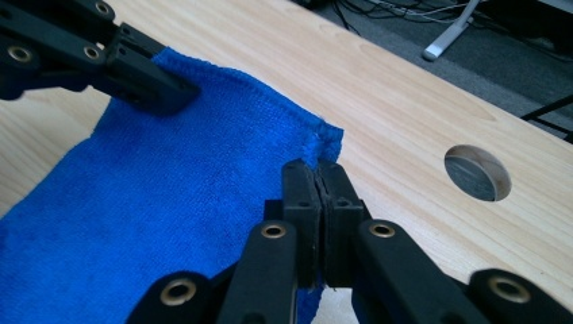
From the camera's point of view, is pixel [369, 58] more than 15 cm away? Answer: yes
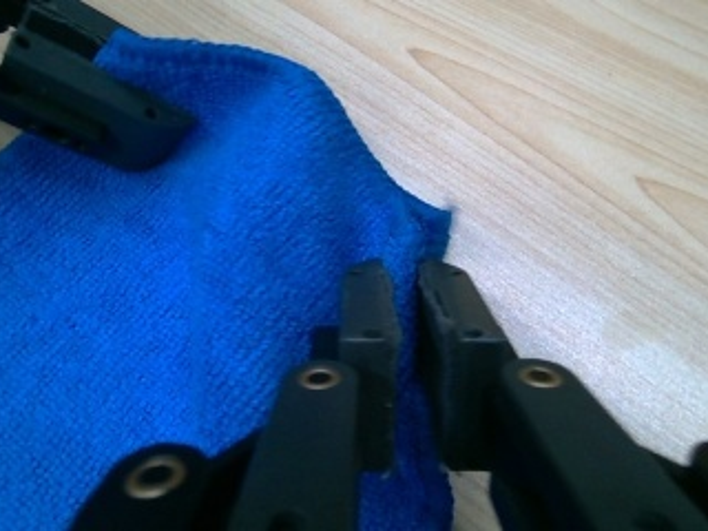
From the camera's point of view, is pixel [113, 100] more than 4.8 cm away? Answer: yes
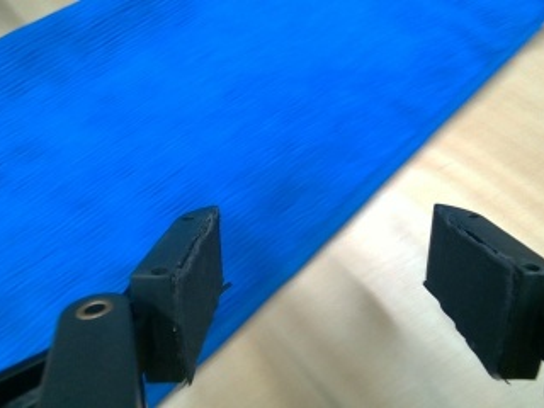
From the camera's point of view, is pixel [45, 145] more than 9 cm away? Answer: yes
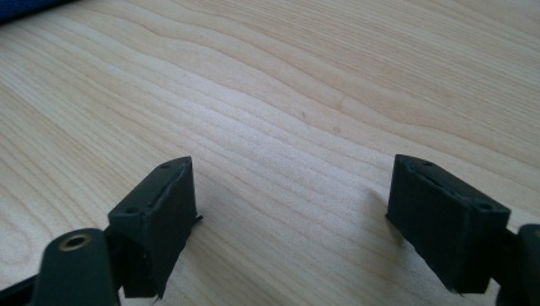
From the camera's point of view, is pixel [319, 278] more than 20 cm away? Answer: no
